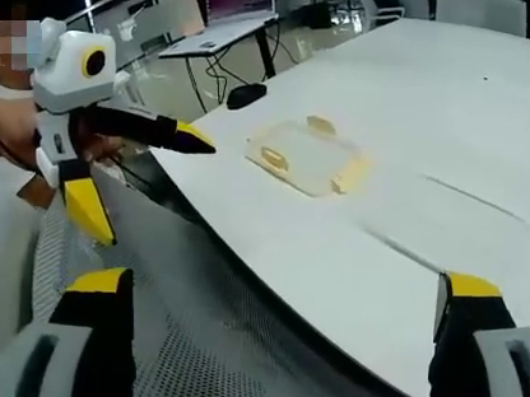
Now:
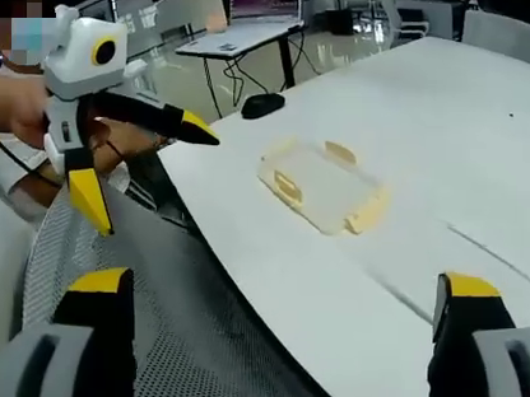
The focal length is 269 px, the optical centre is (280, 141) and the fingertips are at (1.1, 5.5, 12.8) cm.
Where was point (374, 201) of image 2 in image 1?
[356, 163]
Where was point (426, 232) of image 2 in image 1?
[408, 185]
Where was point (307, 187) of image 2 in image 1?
[292, 157]
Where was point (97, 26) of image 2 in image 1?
[84, 37]
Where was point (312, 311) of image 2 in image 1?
[308, 267]
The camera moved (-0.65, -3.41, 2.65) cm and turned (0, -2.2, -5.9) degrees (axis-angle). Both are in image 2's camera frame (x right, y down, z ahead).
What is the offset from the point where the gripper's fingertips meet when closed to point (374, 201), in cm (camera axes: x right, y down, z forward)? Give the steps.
Same point in image 1: (356, 163)
Lens distortion: too large to triangulate
Depth by eye ~ 31.8 cm
Right of the camera ~ 11.9 cm
Down from the camera ~ 7.5 cm
From the fingertips = (right, down, depth) - fingertips = (11.9, 7.5, 31.8) - (1.1, 5.5, 12.8) = (10.8, 2.0, 19.0) cm
If I closed now, would that point be between the fingertips? no
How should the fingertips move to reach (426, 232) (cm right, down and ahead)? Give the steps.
Same point in image 1: (408, 185)
Lens distortion: too large to triangulate
Depth by eye ~ 26.1 cm
Right of the camera ~ 16.6 cm
Down from the camera ~ 10.3 cm
From the fingertips = (right, down, depth) - fingertips = (16.6, 10.3, 26.1) - (1.1, 5.5, 12.8) = (15.5, 4.8, 13.3) cm
If I closed now, would that point be between the fingertips? no
